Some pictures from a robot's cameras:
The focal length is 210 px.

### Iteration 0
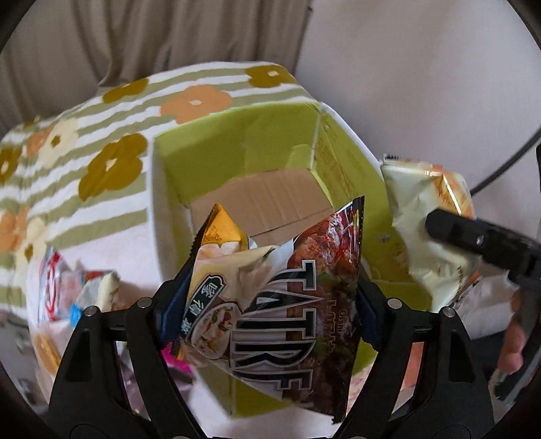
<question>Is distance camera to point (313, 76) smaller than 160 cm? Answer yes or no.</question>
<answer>Yes</answer>

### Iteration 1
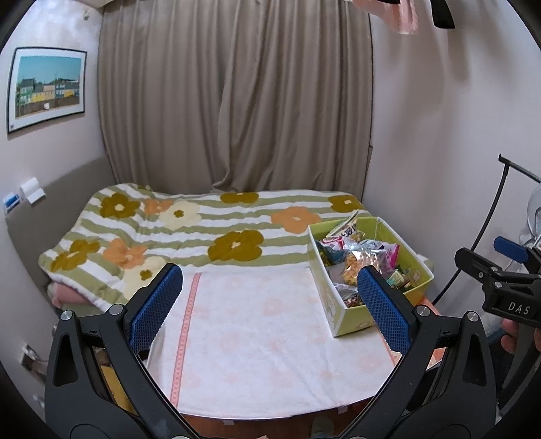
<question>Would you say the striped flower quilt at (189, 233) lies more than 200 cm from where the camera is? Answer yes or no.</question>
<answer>No</answer>
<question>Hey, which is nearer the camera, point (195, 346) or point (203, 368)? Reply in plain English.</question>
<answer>The closer one is point (203, 368).</answer>
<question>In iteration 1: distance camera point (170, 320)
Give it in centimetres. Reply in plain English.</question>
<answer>I'd estimate 41.7 cm.</answer>
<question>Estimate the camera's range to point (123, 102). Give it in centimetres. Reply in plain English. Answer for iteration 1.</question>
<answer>Around 119.7 cm.</answer>
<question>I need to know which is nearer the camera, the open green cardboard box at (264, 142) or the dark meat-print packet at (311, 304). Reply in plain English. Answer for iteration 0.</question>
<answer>the dark meat-print packet</answer>
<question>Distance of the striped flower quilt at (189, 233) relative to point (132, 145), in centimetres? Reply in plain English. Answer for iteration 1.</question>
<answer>Roughly 99.4 cm in a straight line.</answer>
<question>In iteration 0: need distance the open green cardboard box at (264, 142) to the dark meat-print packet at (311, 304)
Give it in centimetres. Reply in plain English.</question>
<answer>Roughly 26.9 cm in a straight line.</answer>
